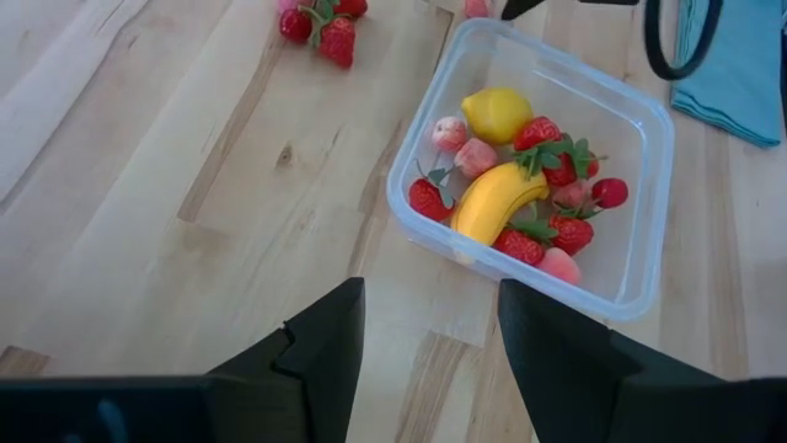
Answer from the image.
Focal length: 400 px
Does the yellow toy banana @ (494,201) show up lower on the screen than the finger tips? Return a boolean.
False.
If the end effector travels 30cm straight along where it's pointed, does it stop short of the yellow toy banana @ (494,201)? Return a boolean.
false
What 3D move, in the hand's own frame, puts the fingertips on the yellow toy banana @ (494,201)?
It's 5.5cm right, 2.1cm down and 16.1cm forward in the gripper's frame.
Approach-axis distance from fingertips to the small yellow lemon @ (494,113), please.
That'd be 20.4cm.
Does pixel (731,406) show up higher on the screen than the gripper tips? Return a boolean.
False.
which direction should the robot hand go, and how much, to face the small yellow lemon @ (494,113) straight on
It needs 6.1cm right and 3.3cm up.
